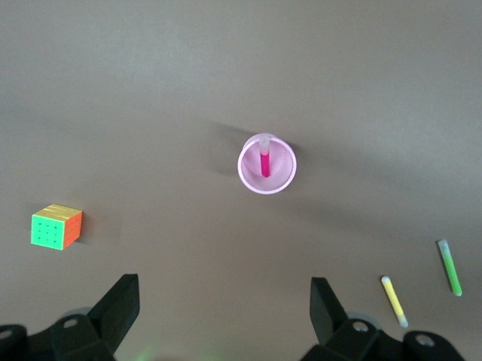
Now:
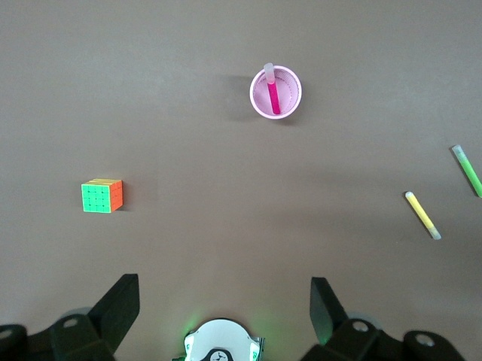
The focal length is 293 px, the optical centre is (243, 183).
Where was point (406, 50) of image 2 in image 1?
[414, 135]
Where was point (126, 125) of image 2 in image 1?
[95, 155]
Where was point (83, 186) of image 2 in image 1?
[34, 216]
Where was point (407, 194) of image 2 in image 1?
[384, 278]
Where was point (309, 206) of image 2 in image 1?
[281, 273]
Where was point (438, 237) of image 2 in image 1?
[405, 325]
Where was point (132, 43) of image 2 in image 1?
[117, 67]
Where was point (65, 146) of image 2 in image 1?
[21, 163]
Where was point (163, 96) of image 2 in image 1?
[143, 132]
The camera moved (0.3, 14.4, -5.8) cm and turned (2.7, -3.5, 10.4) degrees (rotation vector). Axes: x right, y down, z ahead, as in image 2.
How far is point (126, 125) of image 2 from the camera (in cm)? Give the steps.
In image 1: (95, 155)
Lens distortion: small
With the camera's turn undone = (95, 155) rotated by (-2.7, 3.5, -10.4) degrees = (116, 194)
Parallax in y = 194 - 125 = 69 px
Pixels from centre = 194 - 183 = 11 px
Depth = (focal length * move down - pixels from centre * move ahead) / parallax = (293 * 14.4 - 11 * (-5.8)) / 69 = (4219.2 - (-63.8)) / 69 = 4283 / 69 = 62.1 cm
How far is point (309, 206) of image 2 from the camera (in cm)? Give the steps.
In image 1: (281, 273)
Lens distortion: small
With the camera's turn undone = (281, 273) rotated by (-2.7, 3.5, -10.4) degrees = (317, 279)
Parallax in y = 279 - 206 = 73 px
Pixels from centre = 279 - 183 = 96 px
Depth = (focal length * move down - pixels from centre * move ahead) / parallax = (293 * 14.4 - 96 * (-5.8)) / 73 = (4219.2 - (-556.8)) / 73 = 4776 / 73 = 65.4 cm
